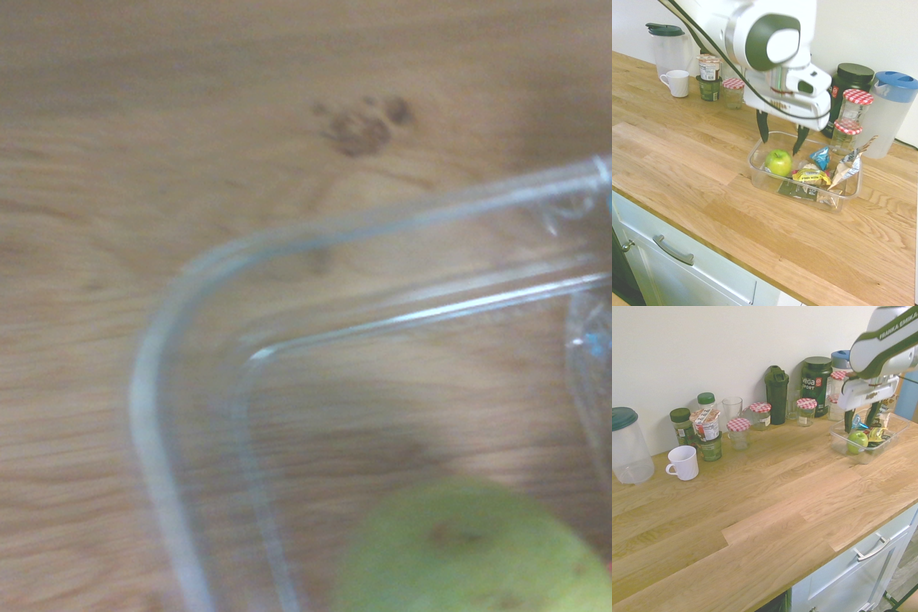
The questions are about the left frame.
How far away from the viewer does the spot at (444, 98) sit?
Estimated at 28 cm.
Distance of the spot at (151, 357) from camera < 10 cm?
No.
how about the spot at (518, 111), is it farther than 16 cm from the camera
Yes.
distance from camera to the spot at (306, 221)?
Approximately 28 cm.
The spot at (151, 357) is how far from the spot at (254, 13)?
Just about 11 cm.
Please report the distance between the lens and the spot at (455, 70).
I'd say 28 cm.
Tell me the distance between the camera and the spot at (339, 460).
Close to 28 cm.
